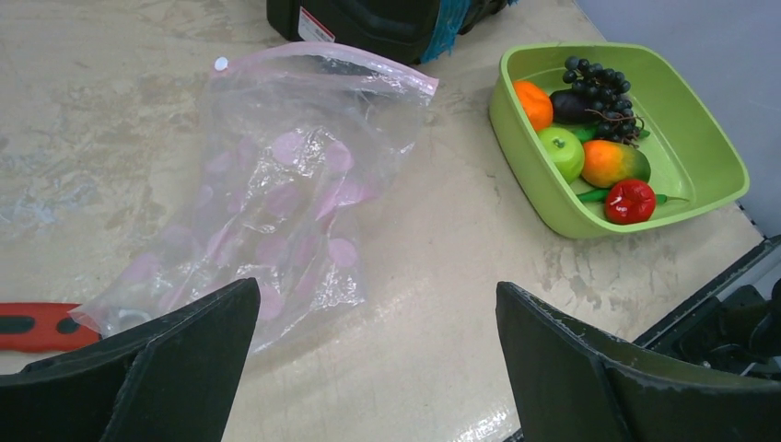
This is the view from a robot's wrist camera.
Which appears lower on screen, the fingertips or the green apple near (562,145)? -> the fingertips
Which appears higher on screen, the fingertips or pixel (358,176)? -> pixel (358,176)
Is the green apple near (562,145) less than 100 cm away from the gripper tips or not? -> yes
